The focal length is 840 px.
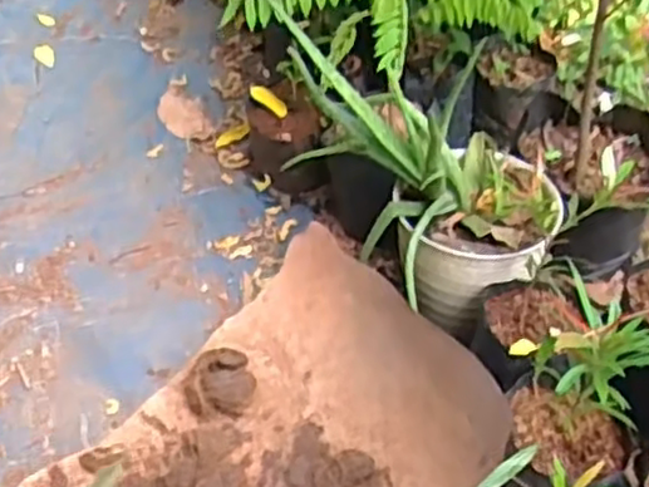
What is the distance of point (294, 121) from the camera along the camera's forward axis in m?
1.09

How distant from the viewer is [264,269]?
105.9cm

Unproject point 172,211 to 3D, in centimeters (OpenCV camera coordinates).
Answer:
(-20.3, -4.3, 112.9)

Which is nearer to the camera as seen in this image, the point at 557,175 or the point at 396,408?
the point at 396,408

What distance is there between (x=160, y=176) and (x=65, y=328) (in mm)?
262

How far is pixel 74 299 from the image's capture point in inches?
41.10

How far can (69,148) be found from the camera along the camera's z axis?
1.20 metres

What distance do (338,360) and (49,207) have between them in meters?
0.48

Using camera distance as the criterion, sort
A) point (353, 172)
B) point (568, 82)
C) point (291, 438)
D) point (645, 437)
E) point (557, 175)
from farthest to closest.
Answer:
1. point (568, 82)
2. point (353, 172)
3. point (557, 175)
4. point (291, 438)
5. point (645, 437)

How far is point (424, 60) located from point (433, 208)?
15.74 inches

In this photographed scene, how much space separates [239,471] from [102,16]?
2.792ft

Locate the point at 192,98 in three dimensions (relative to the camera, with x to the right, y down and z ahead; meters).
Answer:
(-0.198, -0.218, 1.267)

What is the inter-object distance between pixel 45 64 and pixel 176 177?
1.062ft

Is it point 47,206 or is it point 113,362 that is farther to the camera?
point 47,206

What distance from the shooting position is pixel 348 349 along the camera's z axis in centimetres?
91.5

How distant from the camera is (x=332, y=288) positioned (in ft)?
3.06

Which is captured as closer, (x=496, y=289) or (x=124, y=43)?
(x=496, y=289)

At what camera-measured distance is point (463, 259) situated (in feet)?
2.73

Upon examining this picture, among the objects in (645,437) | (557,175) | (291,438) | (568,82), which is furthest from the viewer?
(568,82)

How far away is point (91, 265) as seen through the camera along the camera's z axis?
1.07 m

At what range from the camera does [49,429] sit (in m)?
0.93

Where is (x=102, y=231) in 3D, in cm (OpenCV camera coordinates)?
(-29.2, -1.6, 111.1)

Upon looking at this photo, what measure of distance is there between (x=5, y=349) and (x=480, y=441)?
57.1 centimetres
